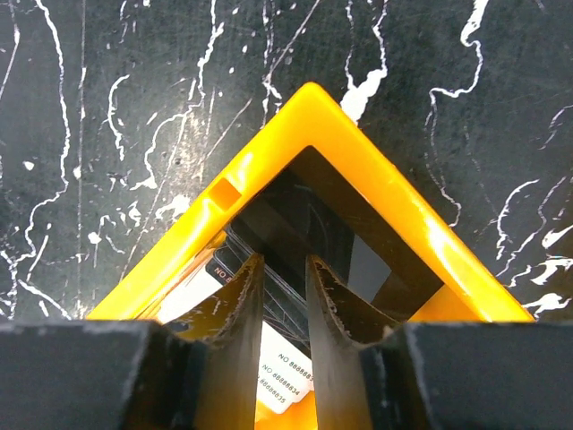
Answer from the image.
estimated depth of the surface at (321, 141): 10 cm
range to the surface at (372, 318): 8 cm
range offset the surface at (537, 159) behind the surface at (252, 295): 4 cm
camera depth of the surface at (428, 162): 16 cm
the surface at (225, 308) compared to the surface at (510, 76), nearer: the surface at (225, 308)
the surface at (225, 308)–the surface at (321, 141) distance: 5 cm
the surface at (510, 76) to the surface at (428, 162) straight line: 5 cm
